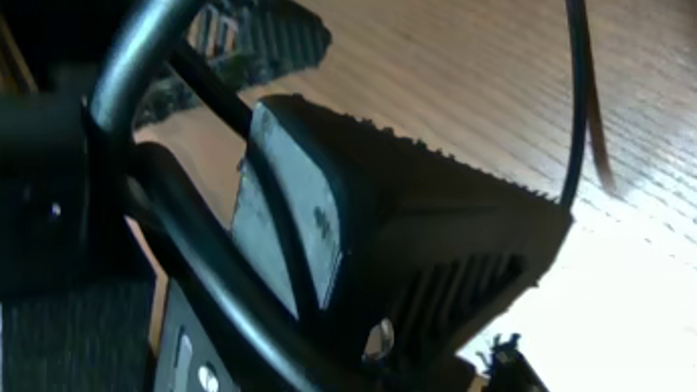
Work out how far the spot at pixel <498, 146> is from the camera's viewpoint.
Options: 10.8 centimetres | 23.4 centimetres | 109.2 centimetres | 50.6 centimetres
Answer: 23.4 centimetres
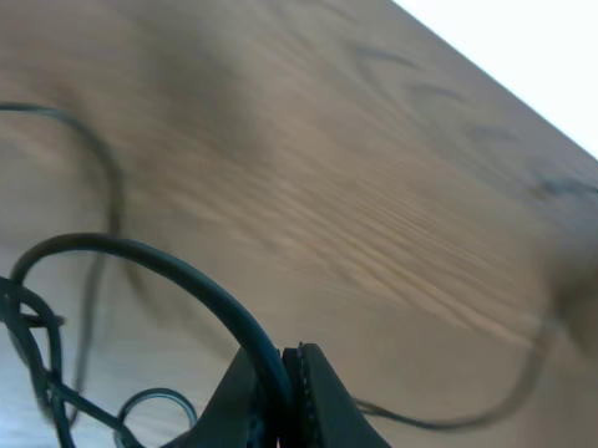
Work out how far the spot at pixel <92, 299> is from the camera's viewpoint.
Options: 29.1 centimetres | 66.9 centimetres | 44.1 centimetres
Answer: 29.1 centimetres
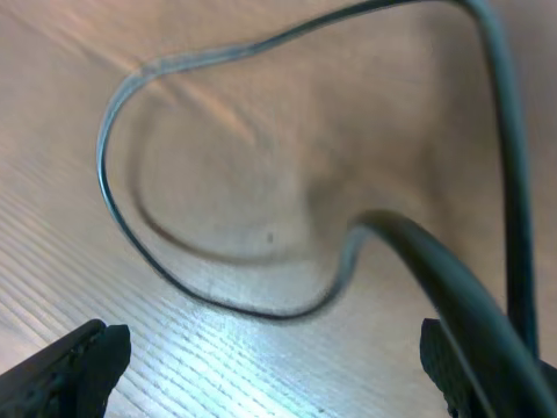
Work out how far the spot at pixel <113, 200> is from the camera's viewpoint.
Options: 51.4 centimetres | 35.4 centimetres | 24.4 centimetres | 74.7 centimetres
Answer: 24.4 centimetres
